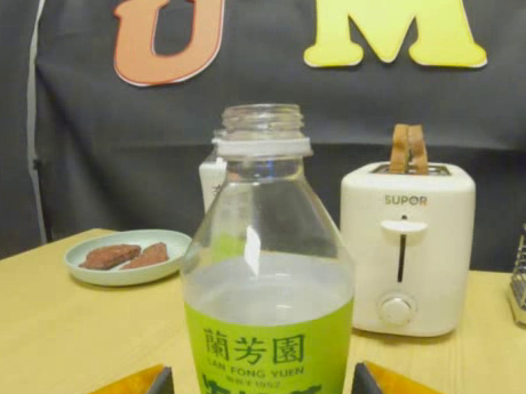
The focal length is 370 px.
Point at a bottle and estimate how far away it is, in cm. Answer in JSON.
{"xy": [264, 263], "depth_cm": 11.6}
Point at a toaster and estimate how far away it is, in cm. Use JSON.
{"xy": [407, 211], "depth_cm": 30.0}
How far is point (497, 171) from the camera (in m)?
0.503
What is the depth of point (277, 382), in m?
0.115
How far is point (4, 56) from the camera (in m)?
0.690
